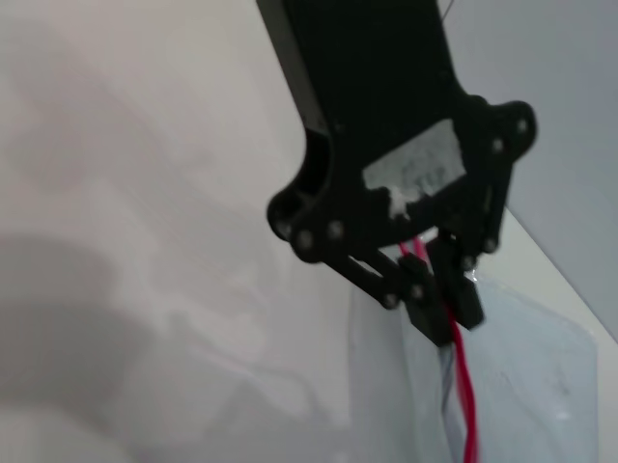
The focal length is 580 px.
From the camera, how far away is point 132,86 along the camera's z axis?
0.459m

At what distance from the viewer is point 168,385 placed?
12.03 inches

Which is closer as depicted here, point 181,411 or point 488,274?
point 181,411

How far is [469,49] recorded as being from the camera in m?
0.519

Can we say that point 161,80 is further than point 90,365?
Yes

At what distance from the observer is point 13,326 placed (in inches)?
11.79

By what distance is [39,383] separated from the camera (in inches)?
11.21

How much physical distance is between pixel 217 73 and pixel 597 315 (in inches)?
14.47

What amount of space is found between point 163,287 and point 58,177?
105 millimetres

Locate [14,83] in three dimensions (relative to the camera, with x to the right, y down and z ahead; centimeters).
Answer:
(-21.4, -10.7, 42.0)

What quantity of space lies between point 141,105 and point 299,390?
252 mm

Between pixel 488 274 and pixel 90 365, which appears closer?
pixel 90 365

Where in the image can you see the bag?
(541, 376)

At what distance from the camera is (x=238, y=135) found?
0.460 metres

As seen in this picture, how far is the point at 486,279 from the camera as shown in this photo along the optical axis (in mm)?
441

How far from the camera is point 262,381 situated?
1.065 feet

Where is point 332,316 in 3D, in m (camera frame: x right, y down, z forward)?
(0.011, 0.053, 0.371)

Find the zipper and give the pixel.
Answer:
(464, 386)

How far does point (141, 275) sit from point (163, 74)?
0.683 ft
